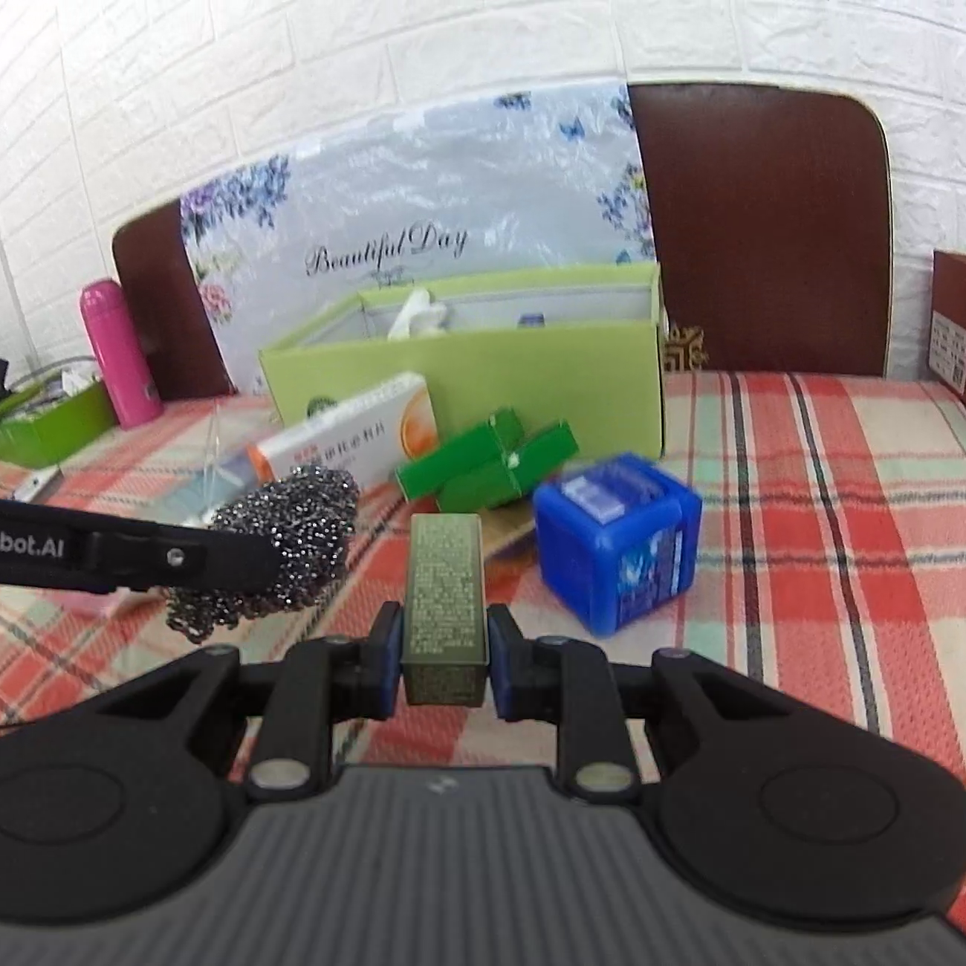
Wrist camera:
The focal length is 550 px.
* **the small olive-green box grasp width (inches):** 0.8
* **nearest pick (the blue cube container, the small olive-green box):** small olive-green box
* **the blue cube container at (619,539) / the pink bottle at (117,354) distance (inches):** 25.5
